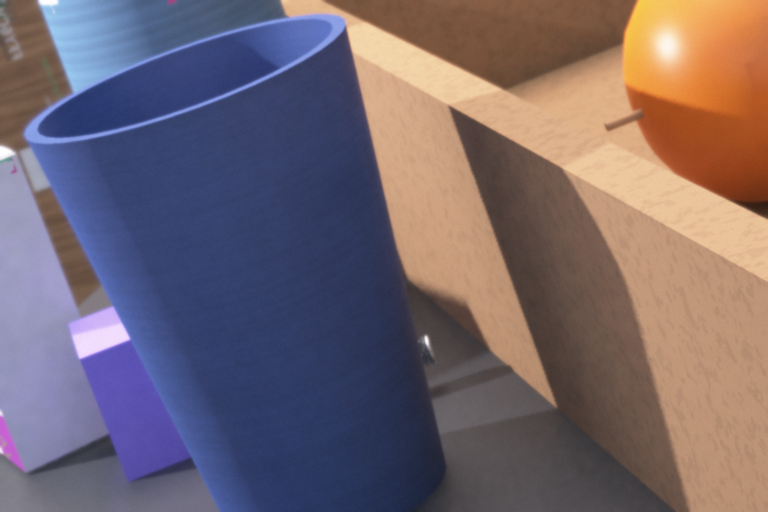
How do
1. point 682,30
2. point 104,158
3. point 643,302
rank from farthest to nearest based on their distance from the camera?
point 682,30, point 104,158, point 643,302

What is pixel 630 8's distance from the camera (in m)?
0.845

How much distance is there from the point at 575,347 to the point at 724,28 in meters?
0.123

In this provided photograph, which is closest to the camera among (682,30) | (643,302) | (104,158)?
(643,302)

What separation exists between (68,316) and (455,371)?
4.22 inches

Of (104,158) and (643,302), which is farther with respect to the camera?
(104,158)

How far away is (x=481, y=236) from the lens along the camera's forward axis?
0.556 m

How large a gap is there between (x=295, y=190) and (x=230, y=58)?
66mm

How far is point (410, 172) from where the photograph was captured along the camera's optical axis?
0.612 metres

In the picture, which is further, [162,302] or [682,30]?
[682,30]

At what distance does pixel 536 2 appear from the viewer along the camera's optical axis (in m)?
0.836

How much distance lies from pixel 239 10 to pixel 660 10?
0.422 ft

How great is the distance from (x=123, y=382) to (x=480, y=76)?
282 mm

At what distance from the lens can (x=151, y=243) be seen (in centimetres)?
48.9

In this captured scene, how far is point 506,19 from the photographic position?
834mm

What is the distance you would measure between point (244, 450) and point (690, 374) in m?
0.121

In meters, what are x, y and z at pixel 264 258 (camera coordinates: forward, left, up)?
(0.489, 0.025, -0.001)

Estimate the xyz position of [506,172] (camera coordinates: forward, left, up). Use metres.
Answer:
(0.505, -0.026, 0.018)

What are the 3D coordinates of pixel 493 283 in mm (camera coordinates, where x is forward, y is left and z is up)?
(564, -26, -7)

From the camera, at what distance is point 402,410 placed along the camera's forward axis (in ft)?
1.690

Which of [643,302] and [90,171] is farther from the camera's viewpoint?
[90,171]

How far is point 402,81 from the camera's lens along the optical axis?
1.887ft

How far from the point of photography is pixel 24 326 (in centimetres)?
62.1
